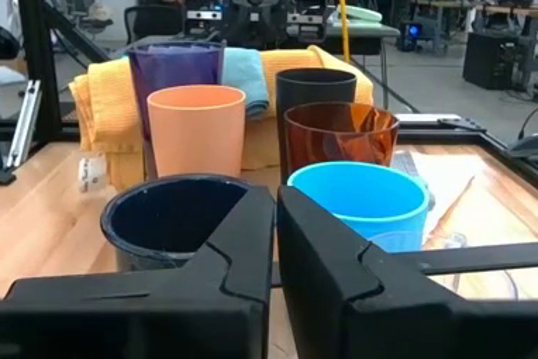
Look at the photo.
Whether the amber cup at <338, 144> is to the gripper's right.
yes
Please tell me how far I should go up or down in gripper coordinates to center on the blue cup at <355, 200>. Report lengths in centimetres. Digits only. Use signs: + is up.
-11.0
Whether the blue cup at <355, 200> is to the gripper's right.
yes
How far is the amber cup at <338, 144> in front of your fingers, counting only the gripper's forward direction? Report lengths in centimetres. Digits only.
22.5
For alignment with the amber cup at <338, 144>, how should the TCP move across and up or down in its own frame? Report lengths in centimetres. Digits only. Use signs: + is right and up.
6.7, -8.0
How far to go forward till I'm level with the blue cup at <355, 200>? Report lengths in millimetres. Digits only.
193
